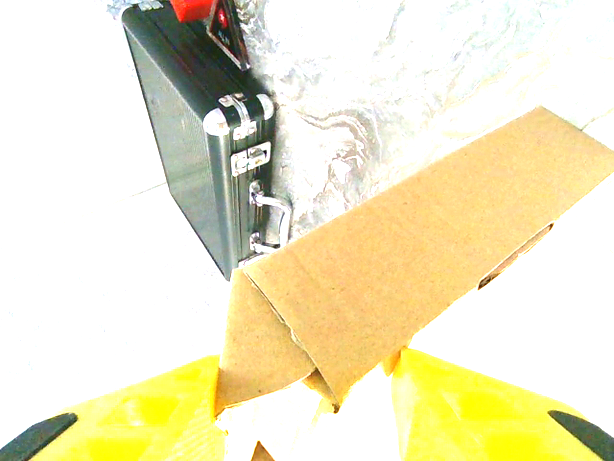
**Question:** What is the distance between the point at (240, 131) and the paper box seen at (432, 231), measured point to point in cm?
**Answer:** Roughly 24.2 cm in a straight line.

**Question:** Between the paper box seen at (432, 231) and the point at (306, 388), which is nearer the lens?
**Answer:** The point at (306, 388) is closer.

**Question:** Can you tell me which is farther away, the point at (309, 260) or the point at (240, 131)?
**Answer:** Probably the point at (240, 131).

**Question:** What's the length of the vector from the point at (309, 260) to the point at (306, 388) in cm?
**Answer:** Just about 3.1 cm.

